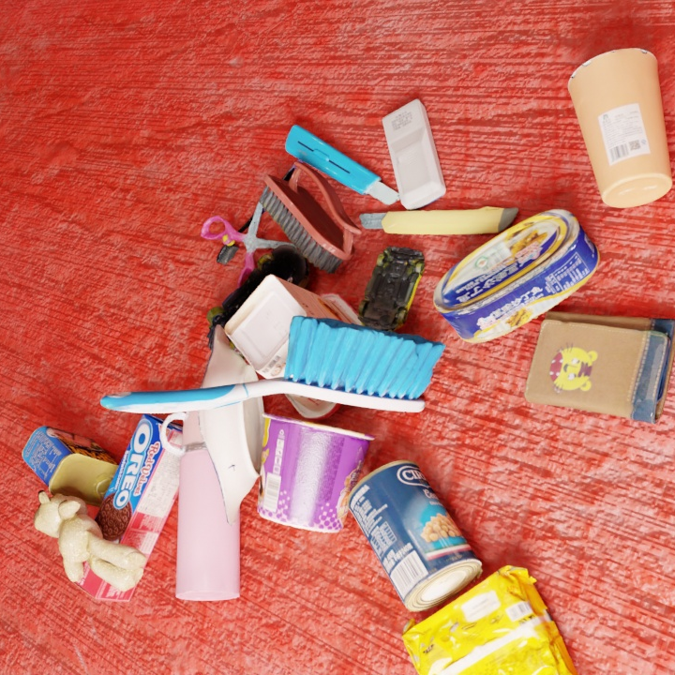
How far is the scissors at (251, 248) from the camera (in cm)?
102.5
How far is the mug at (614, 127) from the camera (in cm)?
76.6
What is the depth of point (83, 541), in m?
0.890
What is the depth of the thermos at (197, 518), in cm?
90.5
